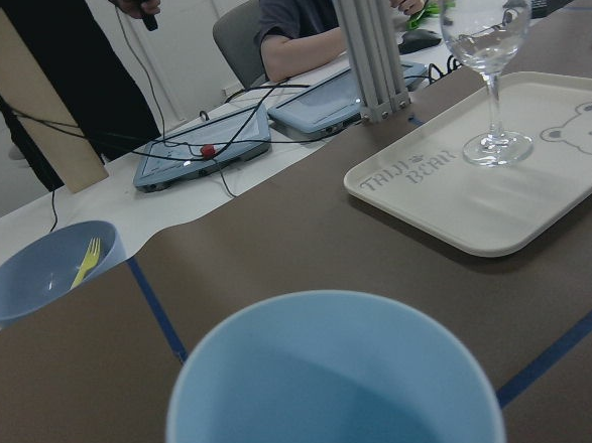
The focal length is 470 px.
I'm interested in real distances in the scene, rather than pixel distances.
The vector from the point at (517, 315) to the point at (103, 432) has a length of 32 cm.
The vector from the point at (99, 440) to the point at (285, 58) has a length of 106 cm.
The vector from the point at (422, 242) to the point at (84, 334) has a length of 34 cm.
